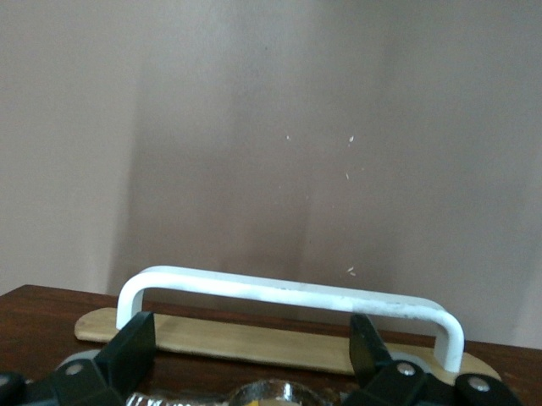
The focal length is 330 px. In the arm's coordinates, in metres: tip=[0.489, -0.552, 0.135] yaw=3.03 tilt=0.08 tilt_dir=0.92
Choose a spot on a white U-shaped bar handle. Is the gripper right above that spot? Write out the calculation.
White U-shaped bar handle: pixel (241, 287)
Where the gripper would land: (254, 322)
Offset right in the image ≈ -0.004 m
Offset up in the image ≈ 0.027 m
Image right, in the arm's axes = (cos(yaw), sin(yaw)) = (cos(3.03), sin(3.03)) = (-0.994, 0.111)
Image up, in the arm's axes = (-sin(yaw), cos(yaw)) = (-0.111, -0.994)
Move = offset right · image right + offset up · image up = -0.004 · (-0.994, 0.111) + 0.027 · (-0.111, -0.994) = (0.001, -0.027) m
Goal = tip + move = (0.489, -0.552) + (0.001, -0.027) = (0.490, -0.579) m
Length of the move = √(0.001² + (-0.027)²) = 0.027 m
Lined up (within 0.02 m)? 0.027 ≥ 0.02, so no
